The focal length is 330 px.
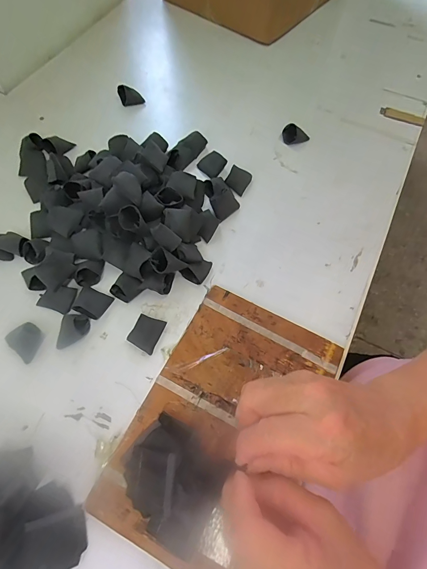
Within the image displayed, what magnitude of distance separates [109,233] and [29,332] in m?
0.15

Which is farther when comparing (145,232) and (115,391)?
(145,232)

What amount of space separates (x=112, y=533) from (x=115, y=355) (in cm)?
17.4

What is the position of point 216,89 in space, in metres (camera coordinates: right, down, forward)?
(0.006, -0.373, 0.626)

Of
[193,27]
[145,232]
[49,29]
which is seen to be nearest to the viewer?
[145,232]

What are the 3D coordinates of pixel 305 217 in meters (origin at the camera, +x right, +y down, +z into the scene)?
(0.137, -0.100, 0.488)

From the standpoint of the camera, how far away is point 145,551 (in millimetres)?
303

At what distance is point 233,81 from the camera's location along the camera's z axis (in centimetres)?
64.6

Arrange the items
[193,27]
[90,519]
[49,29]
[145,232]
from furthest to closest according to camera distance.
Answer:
[193,27] → [49,29] → [145,232] → [90,519]

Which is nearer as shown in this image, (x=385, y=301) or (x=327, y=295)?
(x=327, y=295)

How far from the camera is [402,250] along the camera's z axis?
53.58 inches

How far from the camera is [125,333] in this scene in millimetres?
406

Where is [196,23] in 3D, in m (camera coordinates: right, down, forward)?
(-0.036, -0.562, 0.703)

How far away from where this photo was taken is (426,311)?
124.5 cm

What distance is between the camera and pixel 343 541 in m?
0.18

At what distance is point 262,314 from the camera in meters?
0.41

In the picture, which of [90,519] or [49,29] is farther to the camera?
[49,29]

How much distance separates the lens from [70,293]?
0.42 meters

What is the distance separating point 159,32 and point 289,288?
0.63 m

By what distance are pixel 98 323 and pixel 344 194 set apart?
0.41 meters

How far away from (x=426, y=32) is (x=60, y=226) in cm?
81.9

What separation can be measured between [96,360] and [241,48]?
2.189ft

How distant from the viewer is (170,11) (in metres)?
0.73
